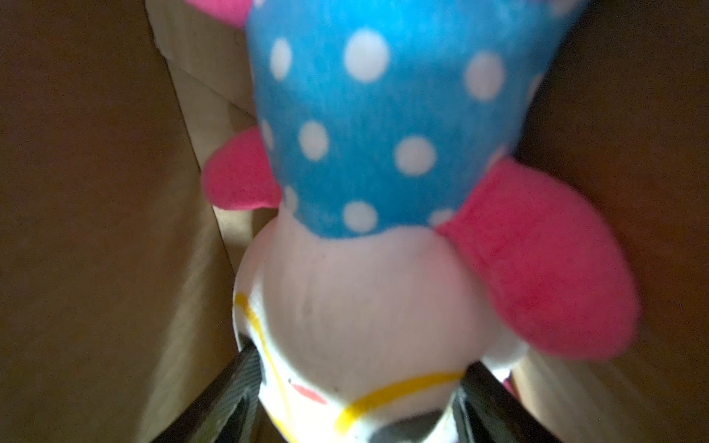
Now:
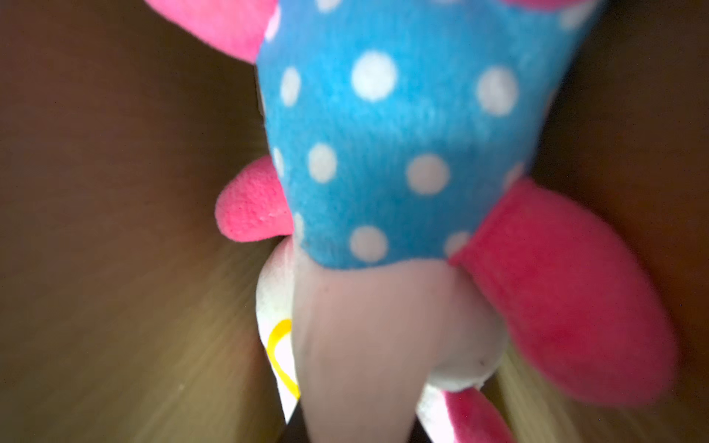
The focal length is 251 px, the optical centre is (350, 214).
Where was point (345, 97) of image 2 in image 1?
moved
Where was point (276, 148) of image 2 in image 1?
moved
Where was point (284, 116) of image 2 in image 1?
moved
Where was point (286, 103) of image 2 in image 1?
moved
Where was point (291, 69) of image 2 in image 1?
moved
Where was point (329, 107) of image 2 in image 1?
moved
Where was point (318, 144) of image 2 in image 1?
moved
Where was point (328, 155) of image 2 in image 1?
moved
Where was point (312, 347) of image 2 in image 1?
moved
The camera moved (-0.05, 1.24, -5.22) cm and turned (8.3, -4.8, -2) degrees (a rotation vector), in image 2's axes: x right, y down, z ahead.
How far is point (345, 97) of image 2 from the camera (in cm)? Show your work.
In image 1: it moved, so can't triangulate
Depth ≈ 5.2 cm
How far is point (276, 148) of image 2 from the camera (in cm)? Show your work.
In image 1: it moved, so can't triangulate
Depth ≈ 6.5 cm
